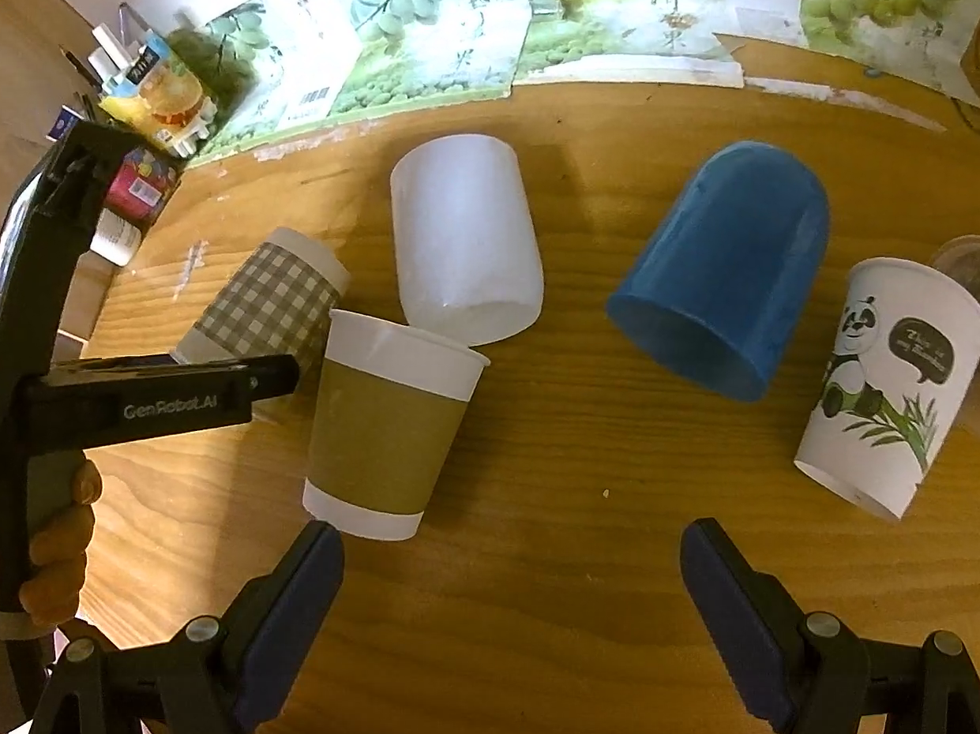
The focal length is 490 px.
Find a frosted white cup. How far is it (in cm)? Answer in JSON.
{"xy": [468, 261], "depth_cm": 18.8}
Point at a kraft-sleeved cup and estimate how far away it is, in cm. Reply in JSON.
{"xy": [394, 393], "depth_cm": 17.3}
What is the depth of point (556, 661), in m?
0.189
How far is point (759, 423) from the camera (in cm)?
19.3
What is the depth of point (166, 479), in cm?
27.3
